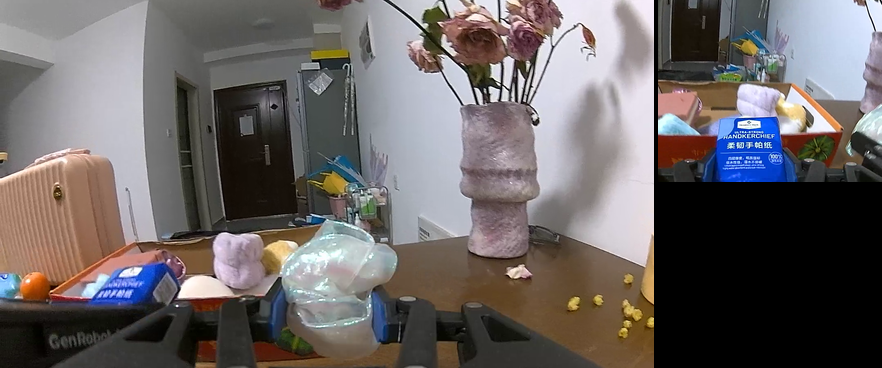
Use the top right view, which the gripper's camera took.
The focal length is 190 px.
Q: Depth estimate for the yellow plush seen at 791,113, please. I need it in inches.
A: 13.5 in.
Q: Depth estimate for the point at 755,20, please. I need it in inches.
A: 112.4 in.
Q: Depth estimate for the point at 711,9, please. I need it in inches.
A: 166.5 in.
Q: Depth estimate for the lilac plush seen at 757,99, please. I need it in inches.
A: 11.3 in.
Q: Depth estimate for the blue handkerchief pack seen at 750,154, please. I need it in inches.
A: 5.3 in.
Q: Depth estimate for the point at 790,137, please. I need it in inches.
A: 9.6 in.
